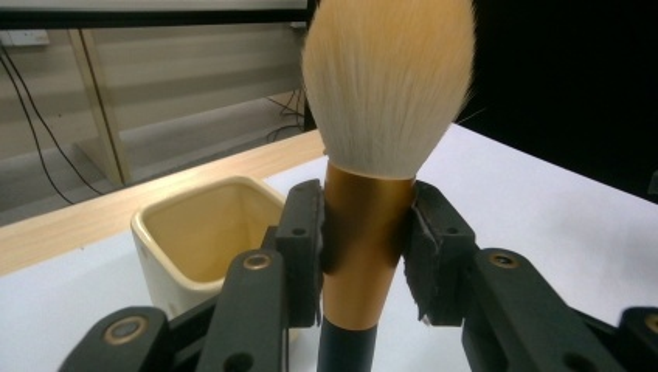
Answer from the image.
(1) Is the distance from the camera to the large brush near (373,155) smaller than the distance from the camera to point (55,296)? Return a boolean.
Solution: True
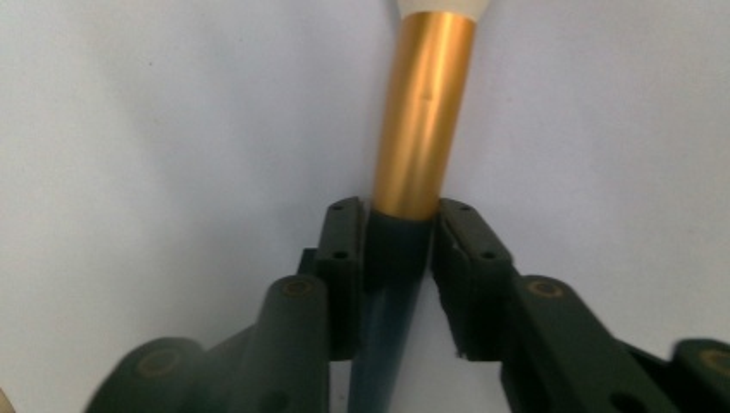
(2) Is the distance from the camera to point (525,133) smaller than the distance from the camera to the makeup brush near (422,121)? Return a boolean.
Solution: False
